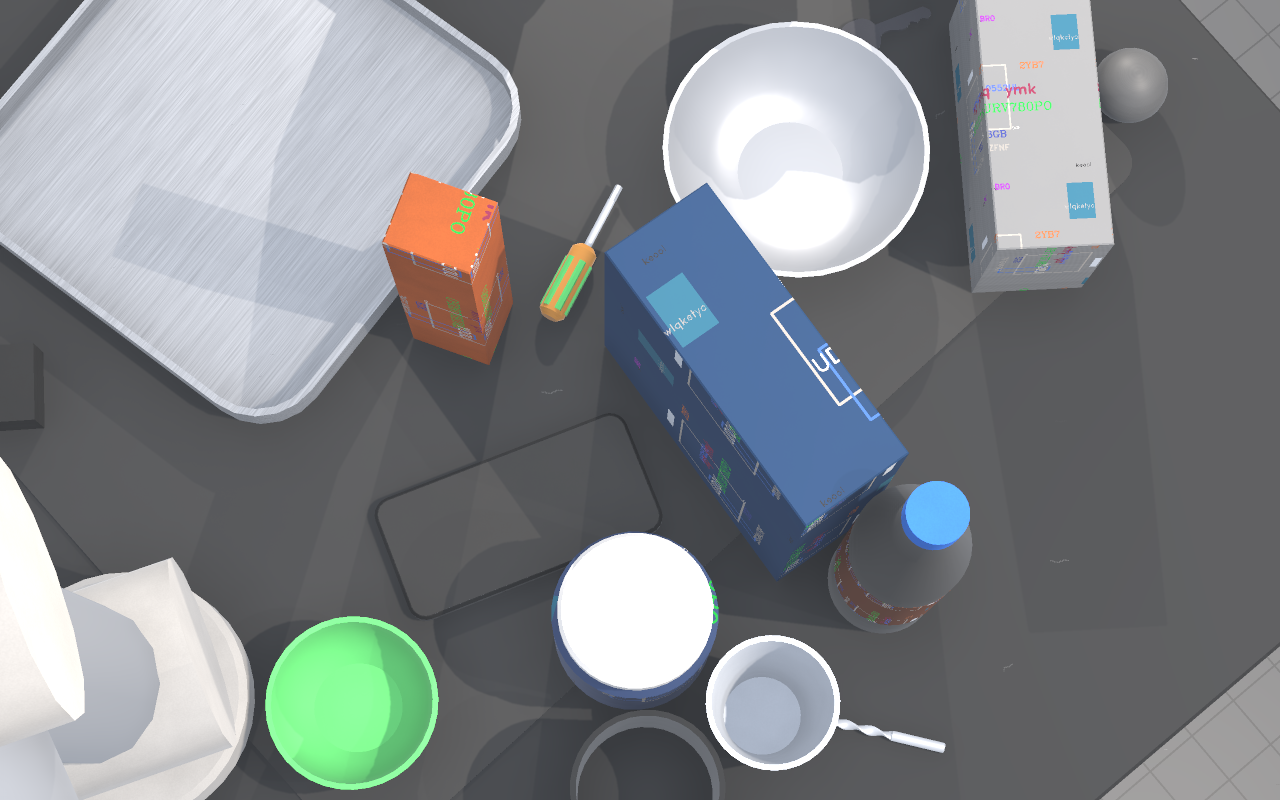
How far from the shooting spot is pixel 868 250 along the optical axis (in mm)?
1319

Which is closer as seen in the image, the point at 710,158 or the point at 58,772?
the point at 58,772

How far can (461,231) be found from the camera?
115.8cm

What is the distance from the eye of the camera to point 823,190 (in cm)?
136.9

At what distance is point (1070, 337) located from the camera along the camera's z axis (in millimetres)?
1358

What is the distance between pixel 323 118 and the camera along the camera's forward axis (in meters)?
1.375

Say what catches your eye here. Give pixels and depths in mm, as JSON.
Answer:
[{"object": "bowl", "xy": [801, 144], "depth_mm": 1374}, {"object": "box", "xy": [1030, 143], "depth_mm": 1284}]

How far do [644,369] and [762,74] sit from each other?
20.5cm

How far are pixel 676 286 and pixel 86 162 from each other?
0.405 metres

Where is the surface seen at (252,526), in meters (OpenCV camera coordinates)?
(-0.216, 0.071, 1.328)

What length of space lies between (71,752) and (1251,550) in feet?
2.154

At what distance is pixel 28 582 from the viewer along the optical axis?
32.61 inches

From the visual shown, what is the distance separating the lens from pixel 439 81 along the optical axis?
1380 millimetres

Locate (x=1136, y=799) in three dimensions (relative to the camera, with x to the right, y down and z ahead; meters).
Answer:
(0.396, 0.319, 1.900)

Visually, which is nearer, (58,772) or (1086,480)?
(58,772)

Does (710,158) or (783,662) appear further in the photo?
(710,158)

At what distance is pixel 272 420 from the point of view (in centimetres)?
133.5

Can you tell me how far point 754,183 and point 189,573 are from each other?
1.274 ft
